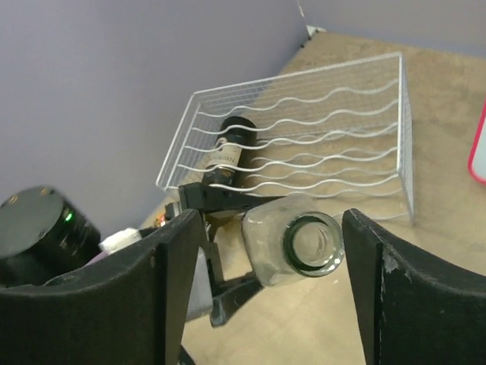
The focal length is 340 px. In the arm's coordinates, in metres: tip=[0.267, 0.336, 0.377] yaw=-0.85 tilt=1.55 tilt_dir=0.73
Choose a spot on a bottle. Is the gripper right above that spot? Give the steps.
Bottle: pixel (292, 234)
Where the gripper would land: (397, 359)
Offset right in the picture ~ 0.005 m, ignoring height (the point only appears left of the landing spot because of the viewpoint)
Offset up in the picture ~ -0.004 m
Picture right, in the arm's axes = (cos(yaw), sin(yaw)) = (cos(-0.85), sin(-0.85)) = (0.660, -0.751)
Picture up, in the arm's axes = (-sin(yaw), cos(yaw)) = (0.751, 0.660)
Move = offset right * picture right + offset up * picture up = 0.005 * (0.660, -0.751) + (-0.004) * (0.751, 0.660) = (0.000, -0.006) m
Target = tip + move = (0.267, 0.336) + (0.000, -0.006) = (0.267, 0.330) m
Length of the move = sqrt(0.000**2 + (-0.006)**2) = 0.006 m
Lined up (within 0.02 m)? 0.006 < 0.02, so yes
